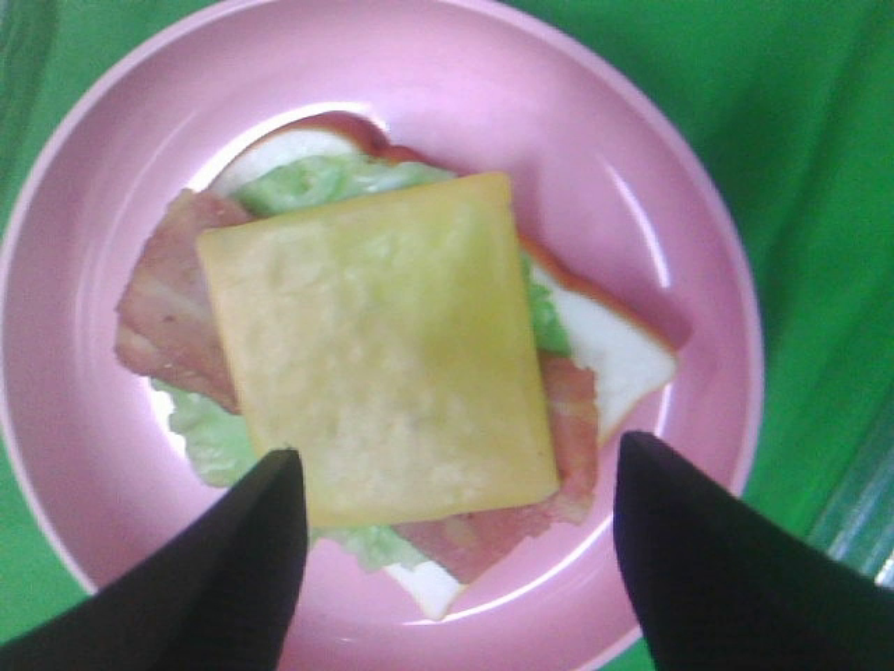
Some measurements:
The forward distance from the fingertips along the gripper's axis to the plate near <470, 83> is 4 inches.
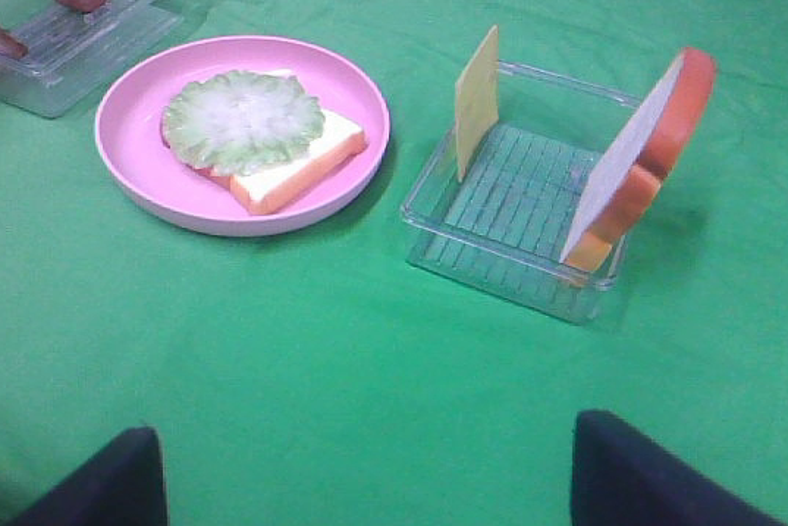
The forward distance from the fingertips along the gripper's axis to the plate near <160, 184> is 16 inches.
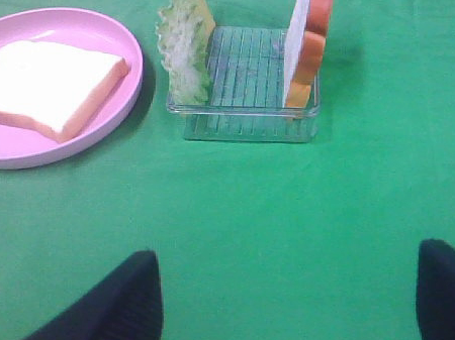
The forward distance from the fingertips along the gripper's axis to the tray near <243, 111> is 12 inches.
